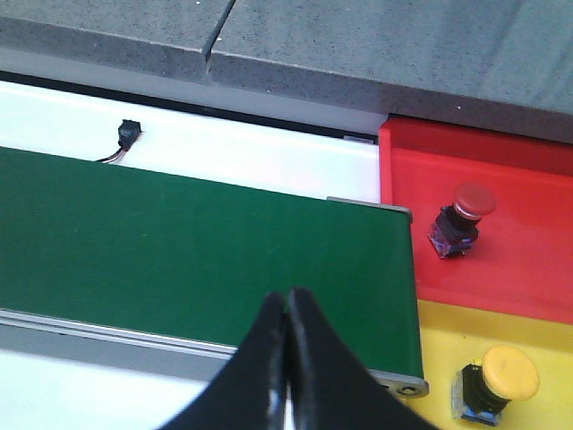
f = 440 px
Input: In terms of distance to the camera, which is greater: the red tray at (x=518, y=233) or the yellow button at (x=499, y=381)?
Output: That's the red tray.
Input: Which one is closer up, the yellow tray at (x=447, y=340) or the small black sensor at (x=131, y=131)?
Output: The yellow tray is nearer the lens.
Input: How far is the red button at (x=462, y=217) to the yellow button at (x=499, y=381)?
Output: 15.3cm
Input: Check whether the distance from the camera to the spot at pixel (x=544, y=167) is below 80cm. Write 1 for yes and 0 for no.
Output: 1
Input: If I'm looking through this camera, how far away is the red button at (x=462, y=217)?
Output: It's roughly 39.8cm from the lens.
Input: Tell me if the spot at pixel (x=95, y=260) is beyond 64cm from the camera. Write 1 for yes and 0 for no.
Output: 0
